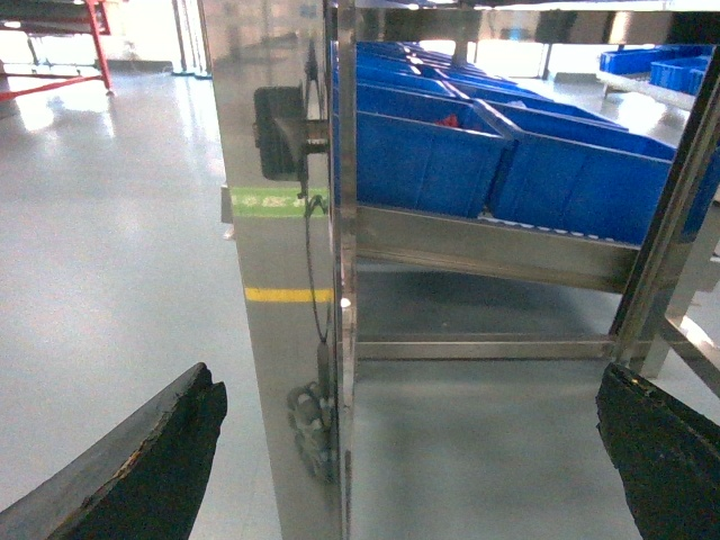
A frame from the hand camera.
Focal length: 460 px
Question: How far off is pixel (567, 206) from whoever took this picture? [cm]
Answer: That's 88.4 cm.

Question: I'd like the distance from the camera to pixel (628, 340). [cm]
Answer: Approximately 88.2 cm.

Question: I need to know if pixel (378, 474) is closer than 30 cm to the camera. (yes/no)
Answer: no

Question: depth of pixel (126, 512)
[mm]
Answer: Pixel (126, 512) sits about 67 mm away.

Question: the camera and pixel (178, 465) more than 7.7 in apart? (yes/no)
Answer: no

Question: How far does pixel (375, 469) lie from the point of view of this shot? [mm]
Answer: I'd estimate 722 mm.

